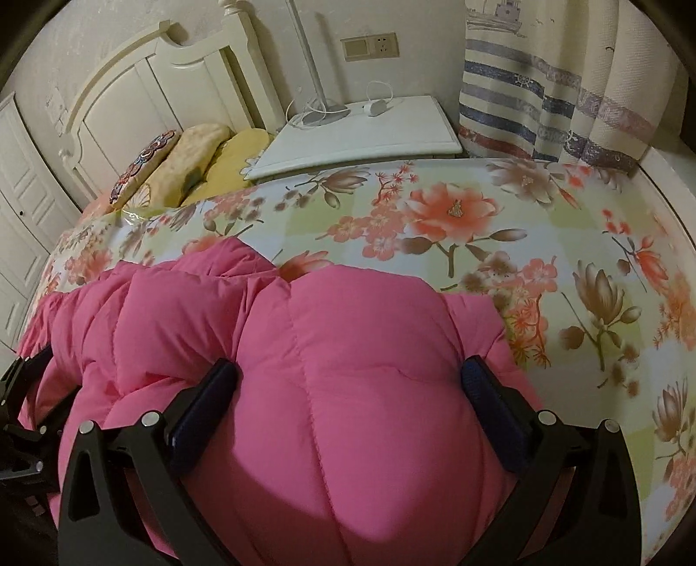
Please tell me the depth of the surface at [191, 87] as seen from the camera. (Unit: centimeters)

66.0 centimeters.

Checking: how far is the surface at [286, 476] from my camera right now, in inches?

2.7 inches.

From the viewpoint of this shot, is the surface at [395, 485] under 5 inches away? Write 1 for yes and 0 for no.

1

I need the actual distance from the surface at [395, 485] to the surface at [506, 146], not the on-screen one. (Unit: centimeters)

69.0 centimeters.

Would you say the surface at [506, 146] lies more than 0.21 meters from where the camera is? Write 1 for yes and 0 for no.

1

